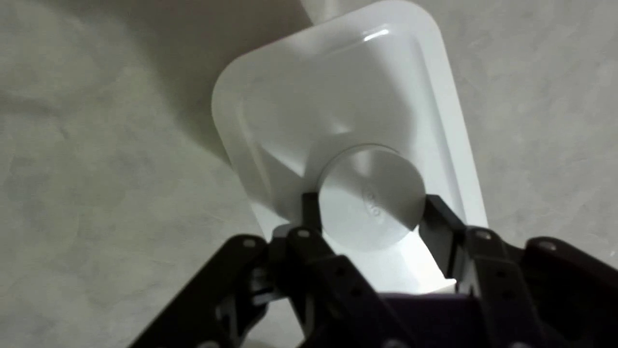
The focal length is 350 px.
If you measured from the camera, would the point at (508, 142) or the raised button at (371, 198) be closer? That would be the raised button at (371, 198).
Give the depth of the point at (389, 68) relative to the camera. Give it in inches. The point at (389, 68) sits about 5.9 inches away.
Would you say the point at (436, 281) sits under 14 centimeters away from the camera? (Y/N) N
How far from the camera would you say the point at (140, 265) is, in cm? I'd say 34.5 centimeters.
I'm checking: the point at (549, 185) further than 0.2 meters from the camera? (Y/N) Y
